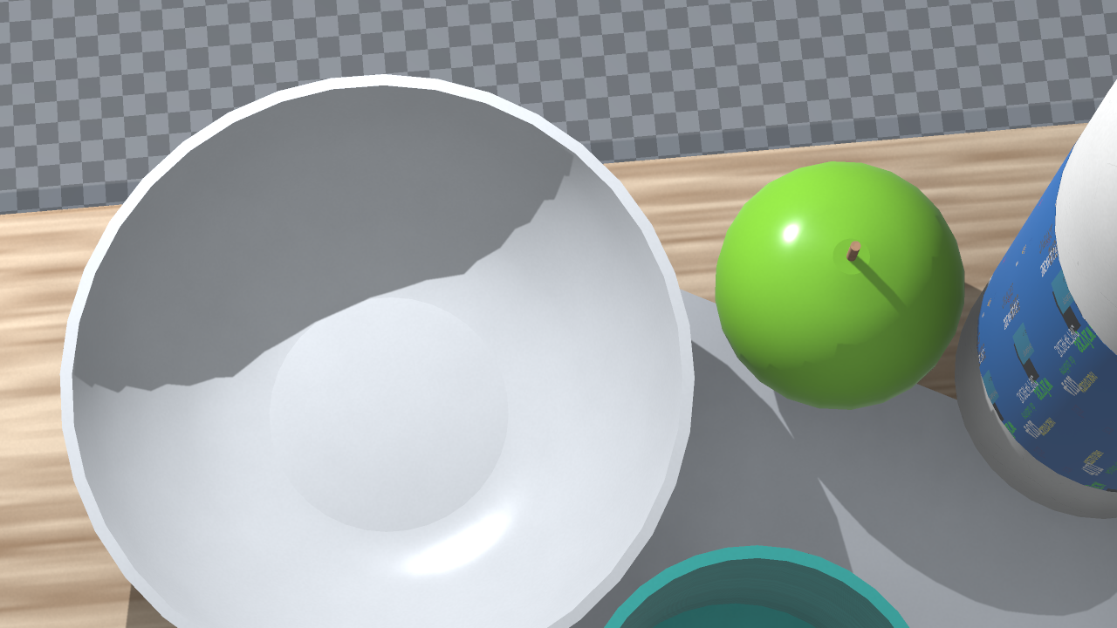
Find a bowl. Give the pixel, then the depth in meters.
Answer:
(377, 367), 0.714 meters

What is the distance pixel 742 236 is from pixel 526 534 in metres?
0.096

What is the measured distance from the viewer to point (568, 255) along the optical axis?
2.308 ft

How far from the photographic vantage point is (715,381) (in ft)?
2.354

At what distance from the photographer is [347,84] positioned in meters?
0.684

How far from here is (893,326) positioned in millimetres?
666

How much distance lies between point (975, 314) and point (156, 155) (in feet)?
3.466

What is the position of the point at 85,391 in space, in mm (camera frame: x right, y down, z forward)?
(-118, 19, 672)

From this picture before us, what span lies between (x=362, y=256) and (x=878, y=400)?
14.3 centimetres

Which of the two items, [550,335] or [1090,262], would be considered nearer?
[1090,262]

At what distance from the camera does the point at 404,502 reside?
0.706 metres

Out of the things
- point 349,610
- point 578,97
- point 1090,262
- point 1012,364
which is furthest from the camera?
point 578,97

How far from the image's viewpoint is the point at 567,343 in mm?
709

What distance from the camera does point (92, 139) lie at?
1.684m

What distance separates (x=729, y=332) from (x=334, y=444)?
0.359 ft

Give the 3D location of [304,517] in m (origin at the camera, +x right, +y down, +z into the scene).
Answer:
(-0.067, 0.053, 0.704)

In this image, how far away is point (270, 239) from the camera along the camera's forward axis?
711 mm

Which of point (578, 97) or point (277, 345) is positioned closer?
point (277, 345)
